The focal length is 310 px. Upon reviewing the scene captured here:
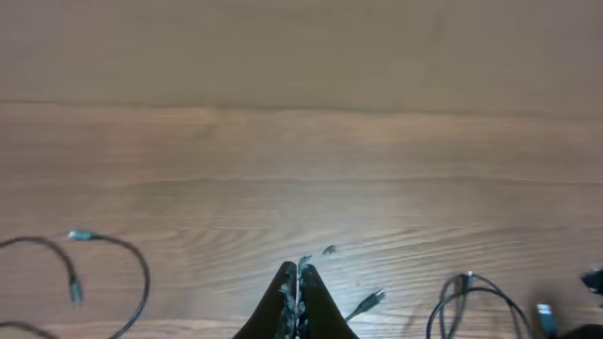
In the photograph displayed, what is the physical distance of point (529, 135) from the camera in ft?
2.06

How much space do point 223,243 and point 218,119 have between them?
244 mm

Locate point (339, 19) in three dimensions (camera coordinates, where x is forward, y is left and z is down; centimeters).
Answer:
(46.3, -5.6, -22.9)

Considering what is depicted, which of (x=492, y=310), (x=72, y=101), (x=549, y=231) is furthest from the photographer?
(x=72, y=101)

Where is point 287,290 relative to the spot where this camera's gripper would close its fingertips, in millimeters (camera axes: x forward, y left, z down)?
(-22, 3, -5)

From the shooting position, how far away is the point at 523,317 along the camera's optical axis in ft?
1.42

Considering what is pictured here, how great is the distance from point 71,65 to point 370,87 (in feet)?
1.70

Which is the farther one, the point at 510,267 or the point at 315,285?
the point at 510,267

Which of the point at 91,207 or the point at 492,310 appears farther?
the point at 91,207

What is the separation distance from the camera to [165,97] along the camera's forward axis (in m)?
0.57

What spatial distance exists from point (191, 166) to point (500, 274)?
1.708 feet

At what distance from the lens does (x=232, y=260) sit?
0.44 meters

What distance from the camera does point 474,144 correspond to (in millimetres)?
599

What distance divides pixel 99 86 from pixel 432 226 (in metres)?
0.63

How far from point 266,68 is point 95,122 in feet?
1.07

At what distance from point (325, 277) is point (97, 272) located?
0.32 m

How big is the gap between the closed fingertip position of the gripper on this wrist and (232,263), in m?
0.37

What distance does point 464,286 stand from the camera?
448 millimetres

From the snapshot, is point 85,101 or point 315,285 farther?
point 85,101

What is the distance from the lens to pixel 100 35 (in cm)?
46.4

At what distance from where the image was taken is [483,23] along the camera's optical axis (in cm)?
47.7

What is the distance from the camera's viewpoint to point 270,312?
0.207ft

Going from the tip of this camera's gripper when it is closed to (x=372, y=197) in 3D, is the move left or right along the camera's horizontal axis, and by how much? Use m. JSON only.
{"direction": "right", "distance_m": 0.119}

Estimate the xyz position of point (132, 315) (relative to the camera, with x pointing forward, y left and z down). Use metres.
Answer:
(0.392, 0.220, 0.188)

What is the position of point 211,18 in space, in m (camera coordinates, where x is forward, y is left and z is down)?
(0.451, 0.135, -0.225)

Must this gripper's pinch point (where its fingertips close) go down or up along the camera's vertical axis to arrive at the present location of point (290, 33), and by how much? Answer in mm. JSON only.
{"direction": "up", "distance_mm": 248}

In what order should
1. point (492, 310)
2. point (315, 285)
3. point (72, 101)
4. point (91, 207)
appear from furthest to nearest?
point (72, 101) > point (91, 207) > point (492, 310) > point (315, 285)
